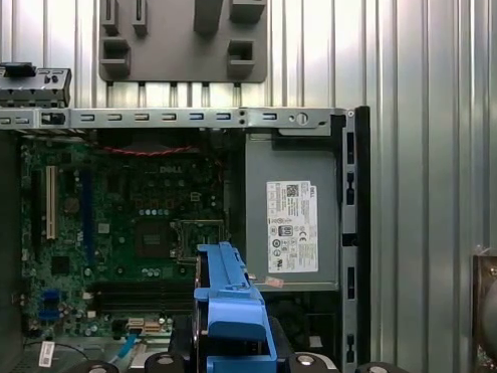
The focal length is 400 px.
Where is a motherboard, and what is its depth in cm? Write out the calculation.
Location: (115, 220)
Opposite edges: (22, 238), (226, 238)
Size in the image = 226 − 22 = 204 px
True size ≈ 24.2 cm
Depth = focal length × true size ÷ size in the image = 400 × 24.2 ÷ 204 = 47.5 cm
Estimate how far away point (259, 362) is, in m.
0.114
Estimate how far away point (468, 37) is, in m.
0.501
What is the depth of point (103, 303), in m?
0.469
